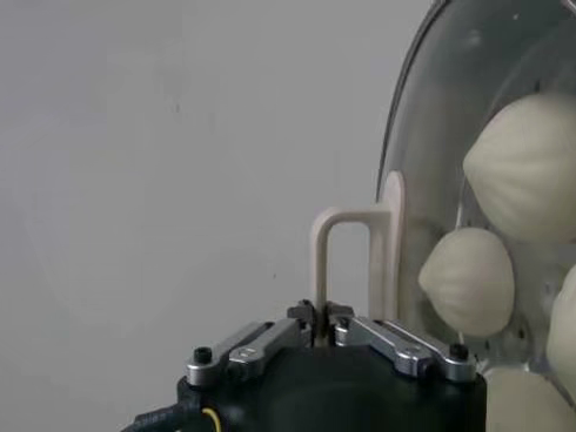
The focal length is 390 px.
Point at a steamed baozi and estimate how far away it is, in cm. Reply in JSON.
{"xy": [542, 160], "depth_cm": 17.1}
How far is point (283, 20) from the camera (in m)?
0.52
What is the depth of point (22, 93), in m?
0.52
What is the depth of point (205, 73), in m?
0.52
